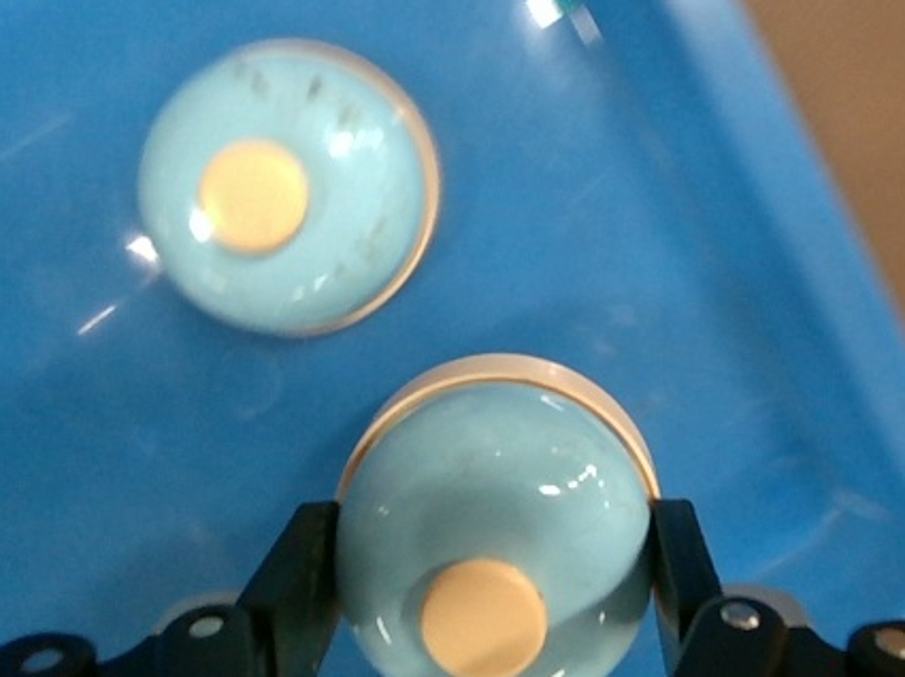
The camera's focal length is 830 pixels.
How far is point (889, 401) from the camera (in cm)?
17.9
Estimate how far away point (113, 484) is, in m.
0.202
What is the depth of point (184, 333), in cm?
20.0
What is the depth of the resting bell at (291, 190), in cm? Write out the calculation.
Physical size ~ 5.9 cm
Edges: (185, 85), (393, 292)
Size in the image = sqrt((393 - 185)**2 + (292 - 85)**2) = 293 px
Distance = focal length * physical size / size in the image = 830 * 5.9 / 293 = 16.7 cm
